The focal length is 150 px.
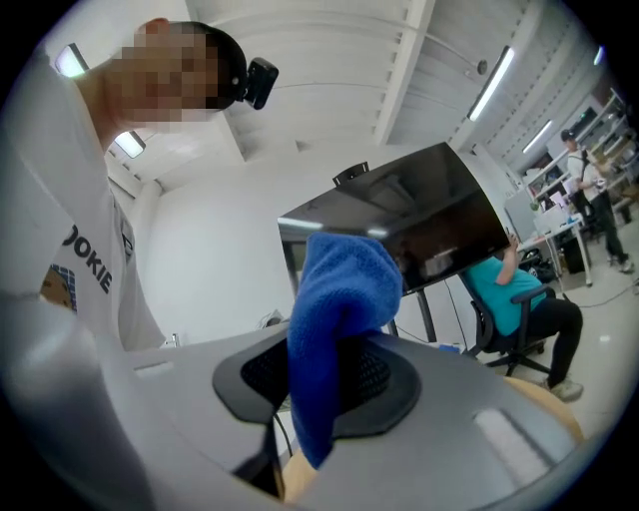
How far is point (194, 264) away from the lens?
1187mm

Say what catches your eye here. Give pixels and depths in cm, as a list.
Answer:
- cloth (336,319): 7.4 cm

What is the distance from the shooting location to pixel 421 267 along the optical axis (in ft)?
2.06

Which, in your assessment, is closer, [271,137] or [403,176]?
[403,176]

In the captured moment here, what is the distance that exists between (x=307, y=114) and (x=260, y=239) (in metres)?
1.48

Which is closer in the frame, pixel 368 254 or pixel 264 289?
pixel 368 254

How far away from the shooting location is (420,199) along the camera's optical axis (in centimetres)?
67.0

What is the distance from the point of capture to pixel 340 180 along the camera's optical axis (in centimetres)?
94.4

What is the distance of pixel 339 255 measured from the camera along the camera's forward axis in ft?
0.29

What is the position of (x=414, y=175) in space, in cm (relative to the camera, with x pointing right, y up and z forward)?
(51.7, 41.5, 69.7)

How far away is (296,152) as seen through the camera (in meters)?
1.62

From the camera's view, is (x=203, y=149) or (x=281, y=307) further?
(x=203, y=149)

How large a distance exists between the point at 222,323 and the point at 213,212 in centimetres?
110.8

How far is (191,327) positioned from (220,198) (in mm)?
1332

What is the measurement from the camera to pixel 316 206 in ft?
2.98

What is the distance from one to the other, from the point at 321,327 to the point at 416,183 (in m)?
0.90

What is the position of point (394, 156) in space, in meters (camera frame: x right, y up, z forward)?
(0.973, 1.240, 1.667)

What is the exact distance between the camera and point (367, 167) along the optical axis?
883 millimetres
